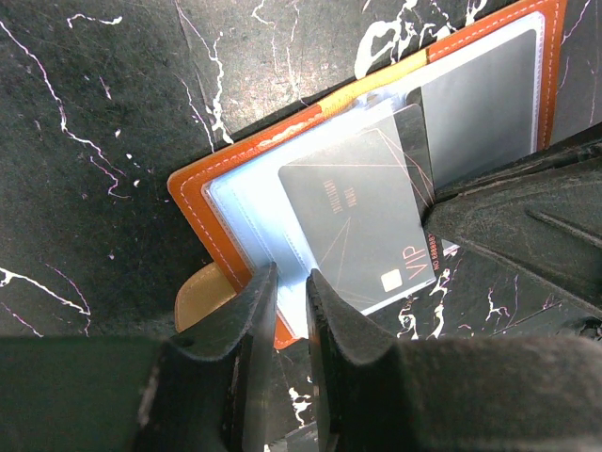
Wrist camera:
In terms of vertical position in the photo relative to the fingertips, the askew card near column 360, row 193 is further up.
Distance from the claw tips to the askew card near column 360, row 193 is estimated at 4.3 centimeters.
